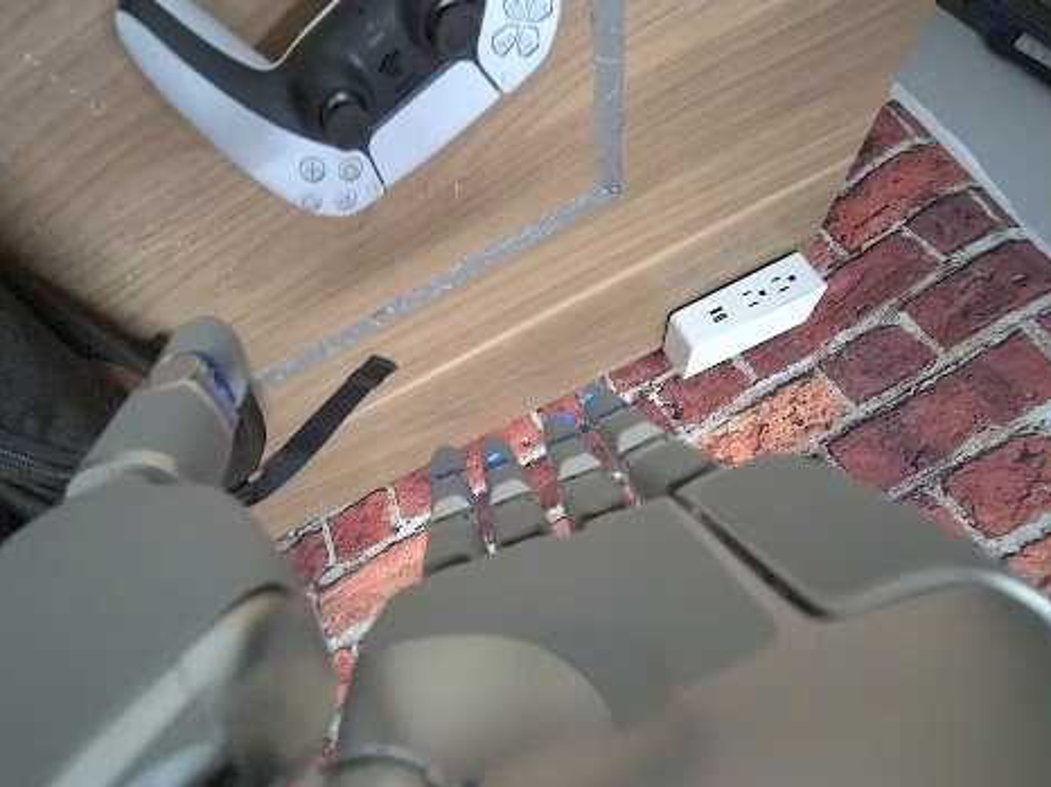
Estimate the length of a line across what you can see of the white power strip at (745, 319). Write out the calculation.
True size ≈ 7.1 cm
Opposite edges: (728, 285), (758, 344)
Size in the image = √((758 − 728)² + (344 − 285)²) = 66 px
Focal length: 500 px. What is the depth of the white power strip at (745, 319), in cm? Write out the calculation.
Distance from the camera = focal length × true size ÷ size in the image = 500 × 7.1 ÷ 66 = 53.8 cm
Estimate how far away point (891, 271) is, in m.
0.54
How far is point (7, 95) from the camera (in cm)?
19.5
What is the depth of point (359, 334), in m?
0.39
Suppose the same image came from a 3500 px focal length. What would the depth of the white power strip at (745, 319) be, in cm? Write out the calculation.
Distance from the camera = focal length × true size ÷ size in the image = 3500 × 7.1 ÷ 66 = 376.5 cm
